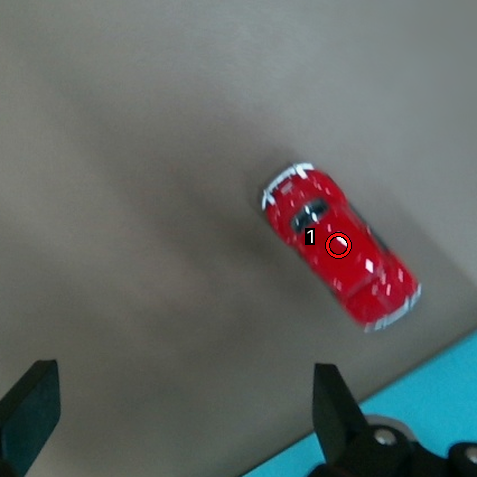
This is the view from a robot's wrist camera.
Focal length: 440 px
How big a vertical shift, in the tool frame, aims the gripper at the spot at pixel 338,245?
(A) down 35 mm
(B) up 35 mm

(B) up 35 mm

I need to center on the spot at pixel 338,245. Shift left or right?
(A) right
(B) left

(A) right

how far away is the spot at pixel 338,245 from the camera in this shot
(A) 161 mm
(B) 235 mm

(B) 235 mm

